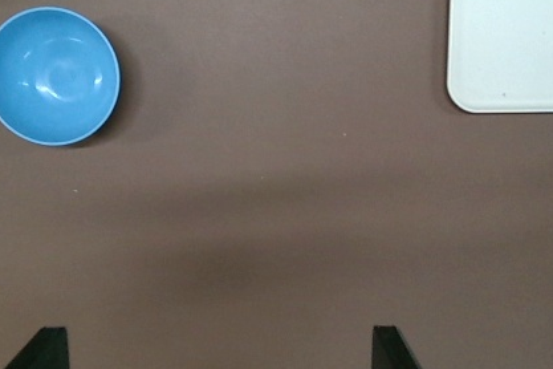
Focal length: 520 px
Could you tell me how far to the left or right the round blue bowl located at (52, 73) is from the fingers? left: 202 millimeters
tcp to the round blue bowl along the approach axis, how far 381 millimeters
In this wrist-cam shot, should you move up or down to point straight at the round blue bowl? up
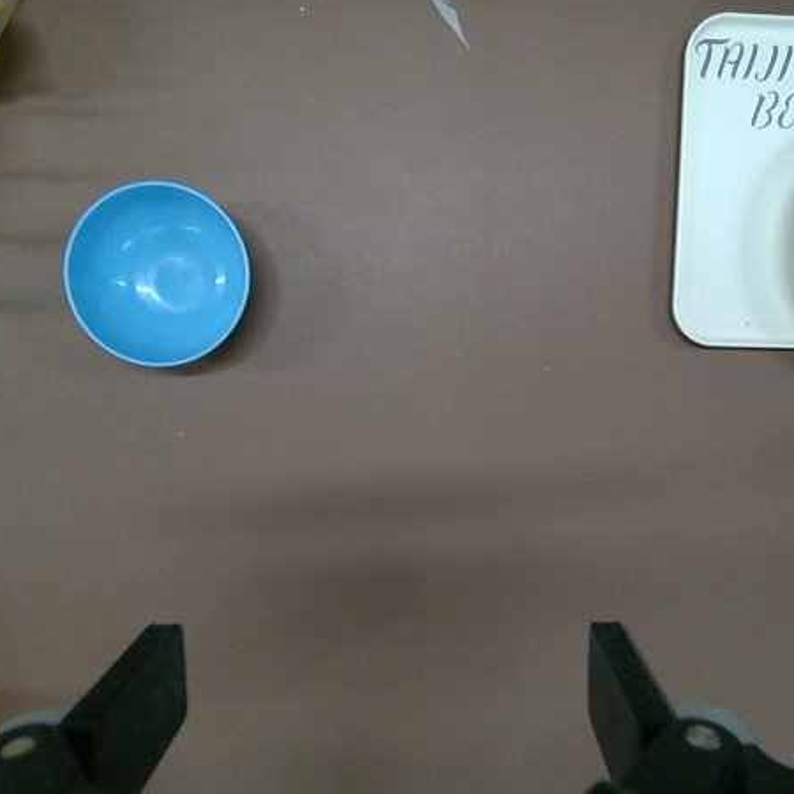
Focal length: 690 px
Could you tell me how far to the left or right the round blue bowl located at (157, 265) is from the fingers? left: 205 millimeters
tcp to the round blue bowl along the approach axis, how far 382 millimeters
In this wrist-cam shot, should you move up or down to point straight at the round blue bowl? up
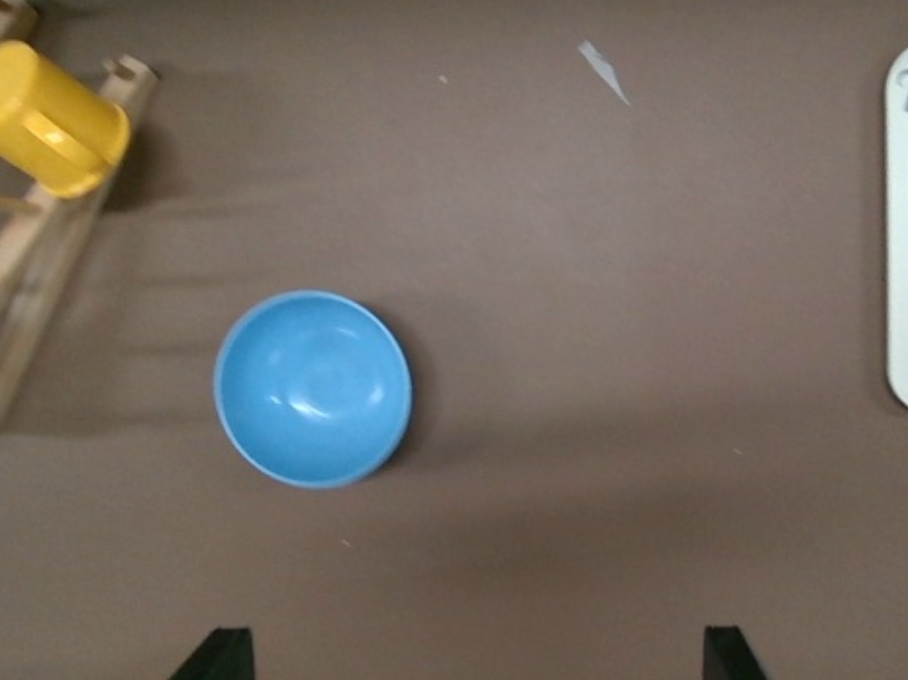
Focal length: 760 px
Could you tell me how far to the left or right the round blue bowl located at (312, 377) is from the fingers? left: 148 millimeters
tcp to the round blue bowl along the approach axis, how far 390 millimeters
In this wrist-cam shot, should you move up or down to point straight at the round blue bowl? up
